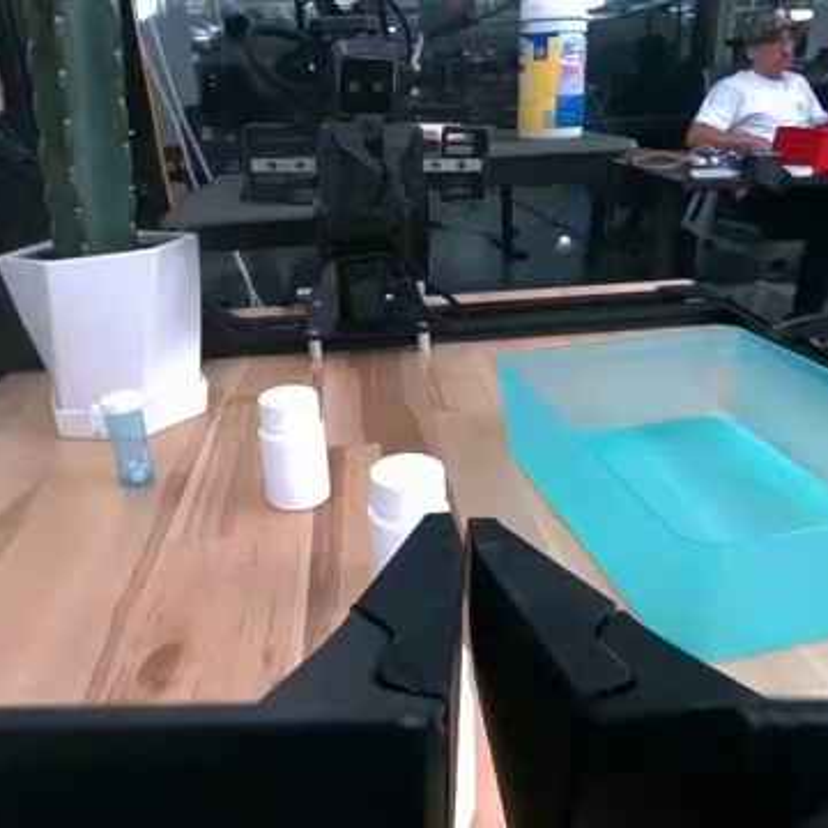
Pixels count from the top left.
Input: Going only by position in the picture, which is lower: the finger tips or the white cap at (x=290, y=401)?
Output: the finger tips
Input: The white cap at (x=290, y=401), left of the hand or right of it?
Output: left
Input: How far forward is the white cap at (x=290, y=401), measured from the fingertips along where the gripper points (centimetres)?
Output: 33.1
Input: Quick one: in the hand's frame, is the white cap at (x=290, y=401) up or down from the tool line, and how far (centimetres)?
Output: down by 9.5
